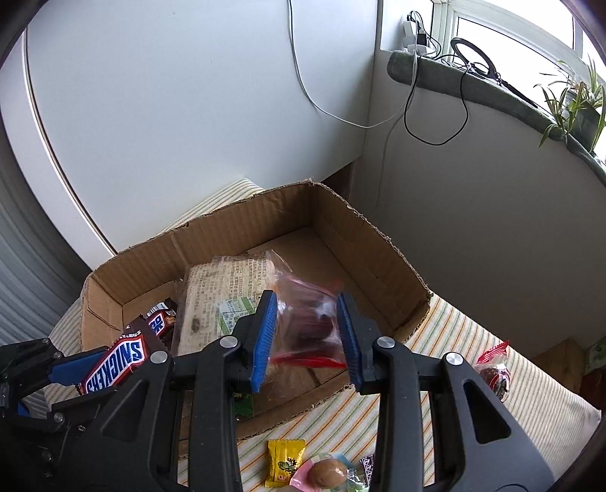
Seen from the camera, the surface at (x=221, y=93) lies at a depth of 0.244 m.
The distance between the lens and the surface at (x=174, y=226) is 0.283 m.
Along the viewing axis, the surface at (x=478, y=160) lies beyond the surface at (x=451, y=315) by 0.196 m.
For the surface at (x=423, y=297) versus the surface at (x=316, y=158), the deeper object is the surface at (x=316, y=158).
